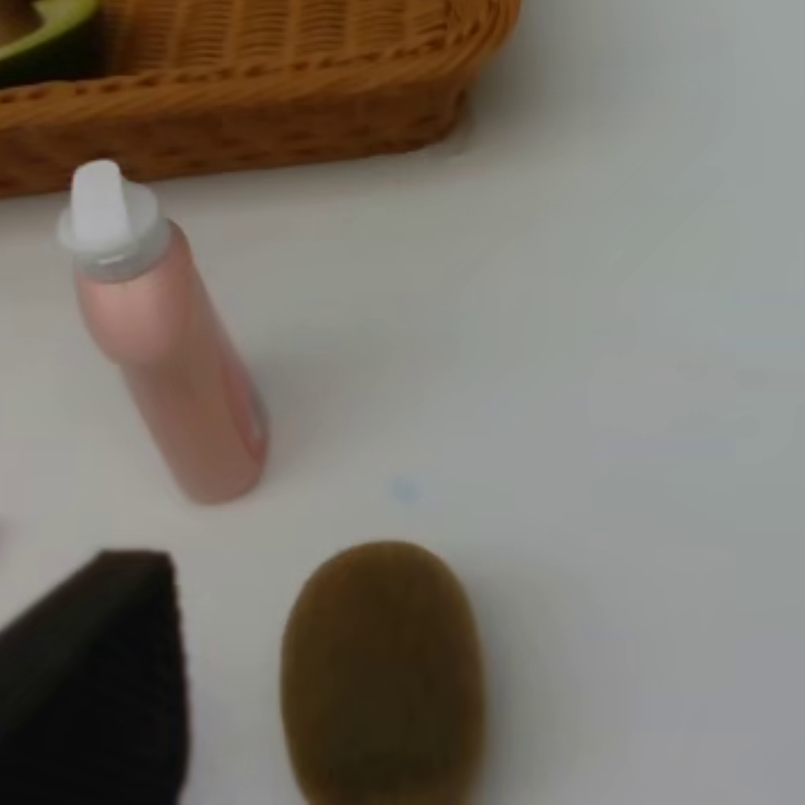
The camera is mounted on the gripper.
(1) As the camera sees it, on which side, right or left, is the kiwi at (381, 668) free to be touched without a sideways swipe also catching the pink bottle at (177, 358)?
Solution: right
(2) To approach the kiwi at (381, 668) from the side away from the pink bottle at (177, 358), do I come in from the right or left, in the camera view?
Solution: right
